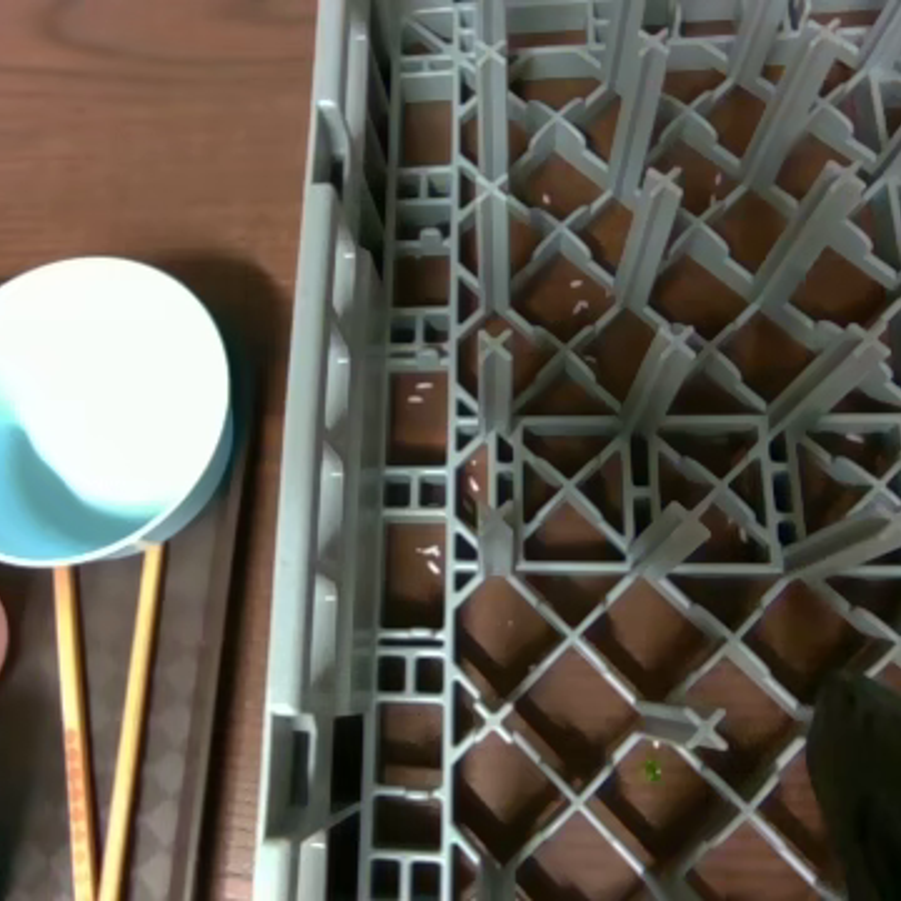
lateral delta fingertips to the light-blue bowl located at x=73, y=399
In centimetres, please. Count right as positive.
-13.7
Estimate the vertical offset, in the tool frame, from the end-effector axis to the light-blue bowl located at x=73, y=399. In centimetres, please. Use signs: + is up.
-5.1
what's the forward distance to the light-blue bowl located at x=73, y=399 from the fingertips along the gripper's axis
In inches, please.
9.5
